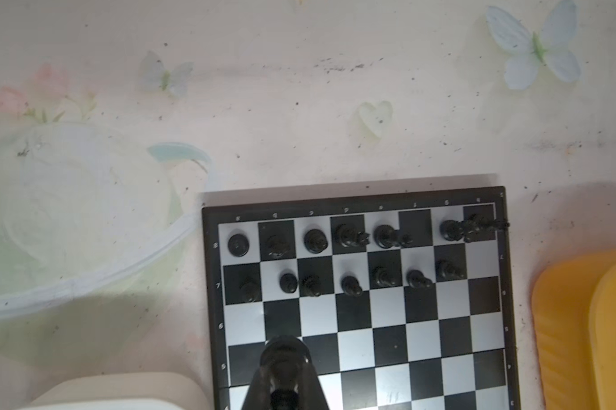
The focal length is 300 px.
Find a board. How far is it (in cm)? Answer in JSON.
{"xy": [413, 351], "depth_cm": 27.2}
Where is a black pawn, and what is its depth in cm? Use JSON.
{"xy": [288, 281], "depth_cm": 25.6}
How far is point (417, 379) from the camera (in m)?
0.272
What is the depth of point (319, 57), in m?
0.284
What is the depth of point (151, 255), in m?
0.264
